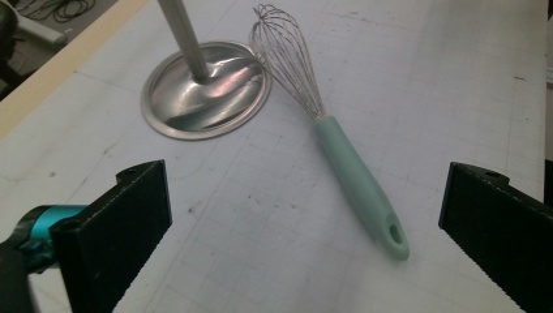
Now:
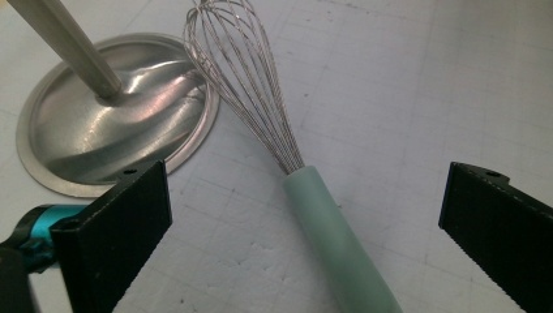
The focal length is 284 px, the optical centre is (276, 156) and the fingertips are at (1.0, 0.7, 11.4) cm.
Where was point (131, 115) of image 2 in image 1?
[214, 91]
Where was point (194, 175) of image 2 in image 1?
[256, 127]
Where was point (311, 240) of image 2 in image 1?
[331, 161]
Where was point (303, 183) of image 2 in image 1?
[326, 125]
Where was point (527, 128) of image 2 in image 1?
[488, 100]
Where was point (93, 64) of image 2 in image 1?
[196, 55]
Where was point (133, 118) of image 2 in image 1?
[216, 93]
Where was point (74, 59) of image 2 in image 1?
[189, 51]
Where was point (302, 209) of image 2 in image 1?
[326, 140]
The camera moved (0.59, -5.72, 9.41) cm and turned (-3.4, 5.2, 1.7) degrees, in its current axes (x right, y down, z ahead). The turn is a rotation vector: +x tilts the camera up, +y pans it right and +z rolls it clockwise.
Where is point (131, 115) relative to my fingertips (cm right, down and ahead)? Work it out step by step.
In image 1: (214, 91)
Lens distortion: small
Corrected for the turn = (214, 91) rotated by (3.4, -5.2, -1.7) degrees = (183, 73)
Parallax in x = 183 - 131 = 52 px
Pixels from centre = 183 - 276 = -93 px
Depth = (focal length * move right - pixels from centre * move ahead) / parallax = (284 * 0.59 - (-93) * 9.41) / 52 = (167.56 - (-875.13)) / 52 = 1042.69 / 52 = 20.1 cm
Right of the camera = (x - centre x) * depth / focal length = (131 - 276) * 20.1 / 284 = -10.3 cm
Down from the camera = (y - centre y) * depth / focal length = (115 - 156) * 20.1 / 284 = -2.9 cm
From the fingertips = (right, down, depth) - fingertips = (-10.3, -2.9, 20.1) - (1.0, 0.7, 11.4) = (-11.3, -3.6, 8.7) cm
Is that point where the fingertips would close? no
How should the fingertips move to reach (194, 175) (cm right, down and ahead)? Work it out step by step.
In image 1: (256, 127)
Lens distortion: small
Corrected for the turn = (256, 127) rotated by (3.4, -5.2, -1.7) degrees = (228, 110)
Parallax in y = 110 - 175 = -65 px
Pixels from centre = 110 - 156 = -46 px
Depth = (focal length * move down - pixels from centre * move ahead) / parallax = (284 * (-5.72) - (-46) * 9.41) / (-65) = (-1624.48 - (-432.86)) / (-65) = -1191.62 / (-65) = 18.3 cm
Right of the camera = (x - centre x) * depth / focal length = (194 - 276) * 18.3 / 284 = -5.3 cm
Down from the camera = (y - centre y) * depth / focal length = (175 - 156) * 18.3 / 284 = 1.2 cm
From the fingertips = (right, down, depth) - fingertips = (-5.3, 1.2, 18.3) - (1.0, 0.7, 11.4) = (-6.3, 0.5, 6.9) cm
Is that point where the fingertips would close? no
